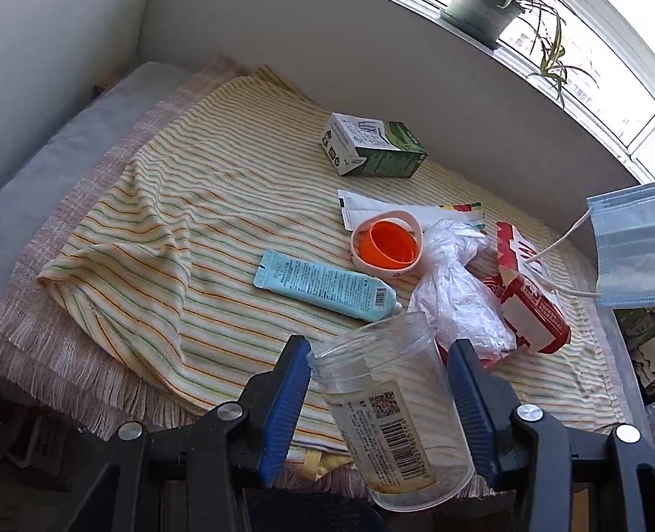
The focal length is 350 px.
What depth would a depth sensor at the camera report for the point at (412, 52)? Round it. -> 38 centimeters
What depth would a depth sensor at the camera report for the point at (363, 427)? Round it. -> 9 centimeters
What depth would a depth sensor at the camera report for the point at (224, 9)? Round it. -> 37 centimeters
